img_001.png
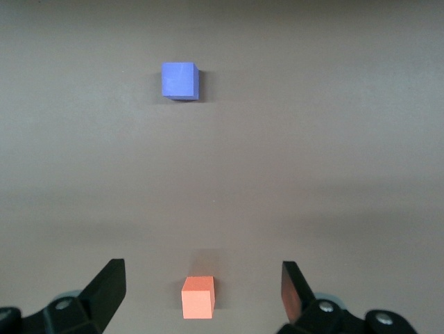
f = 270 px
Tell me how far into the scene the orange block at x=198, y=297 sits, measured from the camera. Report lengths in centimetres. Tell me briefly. The camera is 55.7 cm from the orange block at x=198, y=297.
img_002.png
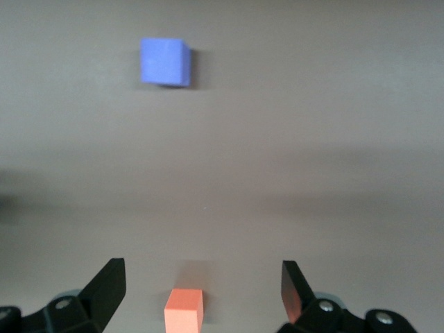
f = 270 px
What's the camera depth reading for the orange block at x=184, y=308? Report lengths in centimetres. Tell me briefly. 49.3 cm from the camera.
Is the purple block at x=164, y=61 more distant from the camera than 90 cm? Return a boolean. False
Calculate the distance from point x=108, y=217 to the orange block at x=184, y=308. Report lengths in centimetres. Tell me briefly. Approximately 22.3 cm.
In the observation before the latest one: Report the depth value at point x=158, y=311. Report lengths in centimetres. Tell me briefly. About 63.4 cm.
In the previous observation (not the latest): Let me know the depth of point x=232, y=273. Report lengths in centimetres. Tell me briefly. It's about 60.8 cm away.
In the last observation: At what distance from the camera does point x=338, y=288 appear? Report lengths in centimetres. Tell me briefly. Depth: 51.5 cm.
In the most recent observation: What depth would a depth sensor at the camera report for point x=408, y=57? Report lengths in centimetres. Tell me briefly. Its depth is about 41.4 cm.
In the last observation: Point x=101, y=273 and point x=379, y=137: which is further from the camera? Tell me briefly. Point x=379, y=137 is farther.
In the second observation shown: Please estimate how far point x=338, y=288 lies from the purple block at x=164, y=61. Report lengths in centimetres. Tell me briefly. About 51.0 cm.
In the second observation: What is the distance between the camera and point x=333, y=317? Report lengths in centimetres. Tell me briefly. Roughly 9.8 cm.
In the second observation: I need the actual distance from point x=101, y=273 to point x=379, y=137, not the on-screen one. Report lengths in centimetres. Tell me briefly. About 45.9 cm.
